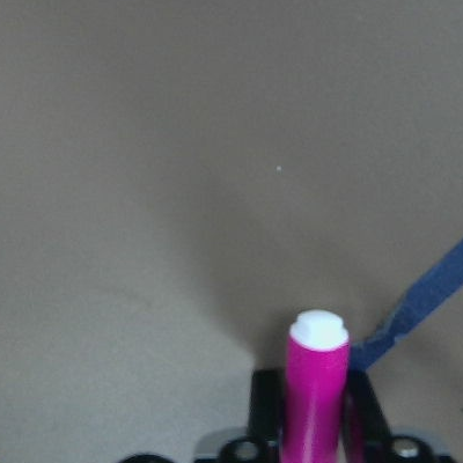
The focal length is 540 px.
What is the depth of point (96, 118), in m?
0.139
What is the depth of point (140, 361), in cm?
15.3
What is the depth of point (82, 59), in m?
0.136
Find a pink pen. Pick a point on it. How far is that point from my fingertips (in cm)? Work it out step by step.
Where the fingertips would meet: at (307, 405), depth ≈ 16.0 cm
Pink pen: at (317, 357), depth ≈ 13.5 cm
Ahead = object depth - fingertip depth = 13.5 - 16.0 = -2.5 cm
Right of the fingertips ≈ 0.1 cm
Down from the fingertips ≈ -2.1 cm
Total distance = √(ahead² + right² + down²) = √((-2.5)² + 0.1² + (-2.1)²) = 3.3 cm
